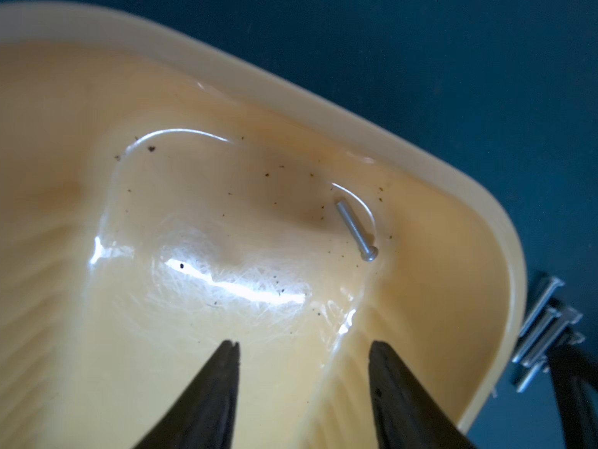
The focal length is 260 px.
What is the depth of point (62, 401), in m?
0.13
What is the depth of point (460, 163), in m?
0.13
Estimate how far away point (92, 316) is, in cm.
12.3
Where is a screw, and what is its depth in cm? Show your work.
Pixel: (368, 252)
Edges: (336, 203), (373, 259)
Apparent size = √((373 − 336)² + (259 − 203)²) = 67 px
Actual size ≈ 3.5 cm
Depth = focal length × actual size / apparent size = 260 × 3.5 / 67 = 13.6 cm
